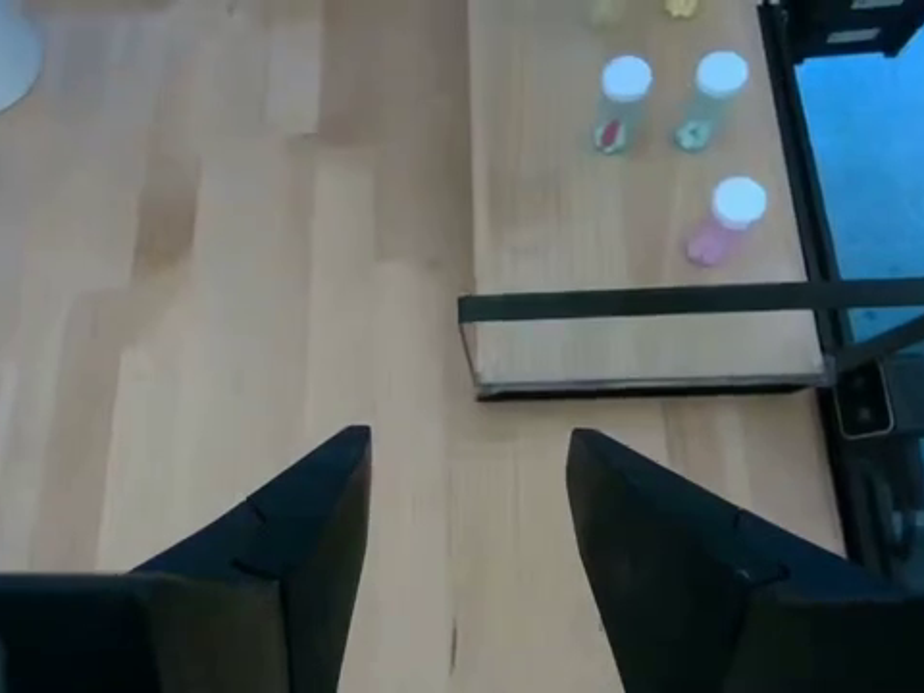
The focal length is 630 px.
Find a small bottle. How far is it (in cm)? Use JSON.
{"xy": [724, 68], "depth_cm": 34.2}
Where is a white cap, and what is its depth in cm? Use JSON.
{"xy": [626, 74], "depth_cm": 34.8}
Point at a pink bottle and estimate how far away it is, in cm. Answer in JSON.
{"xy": [742, 201], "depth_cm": 31.9}
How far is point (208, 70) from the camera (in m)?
0.522
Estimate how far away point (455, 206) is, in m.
0.459
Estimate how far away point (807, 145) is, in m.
0.412
